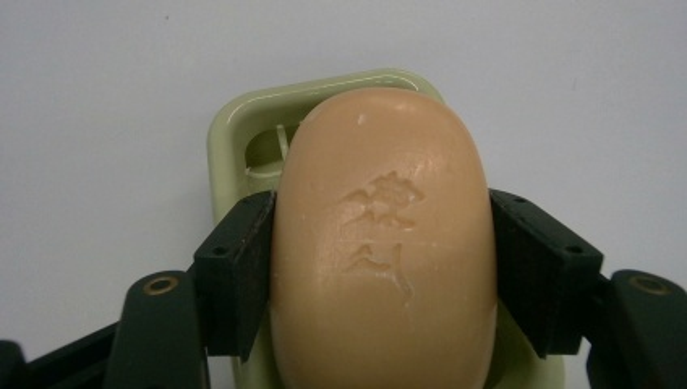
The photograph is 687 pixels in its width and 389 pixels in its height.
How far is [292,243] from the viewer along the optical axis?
75mm

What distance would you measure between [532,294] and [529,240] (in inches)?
0.44

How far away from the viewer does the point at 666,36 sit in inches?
7.43

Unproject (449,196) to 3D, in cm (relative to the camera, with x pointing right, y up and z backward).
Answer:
(2.3, -0.1, -7.4)

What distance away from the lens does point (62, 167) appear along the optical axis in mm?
146

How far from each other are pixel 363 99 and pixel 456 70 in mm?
110

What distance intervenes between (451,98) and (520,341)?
0.117 meters

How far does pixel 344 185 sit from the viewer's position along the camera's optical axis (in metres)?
0.074

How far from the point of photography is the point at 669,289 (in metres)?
0.061

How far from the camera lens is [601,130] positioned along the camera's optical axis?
16.1 centimetres

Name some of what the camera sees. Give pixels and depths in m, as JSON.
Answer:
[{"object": "glossy pale-green soap dish", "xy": [235, 128], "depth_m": 0.121}]

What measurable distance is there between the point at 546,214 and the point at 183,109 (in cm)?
15.0

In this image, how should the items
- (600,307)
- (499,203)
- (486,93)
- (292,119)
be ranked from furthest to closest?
(486,93) → (292,119) → (499,203) → (600,307)

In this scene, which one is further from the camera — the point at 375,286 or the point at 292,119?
the point at 292,119

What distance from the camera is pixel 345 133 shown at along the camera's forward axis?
80 mm

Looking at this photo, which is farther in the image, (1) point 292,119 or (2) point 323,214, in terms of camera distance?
(1) point 292,119

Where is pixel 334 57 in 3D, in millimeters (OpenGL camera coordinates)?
(-4, 68, -176)

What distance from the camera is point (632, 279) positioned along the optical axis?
0.063m
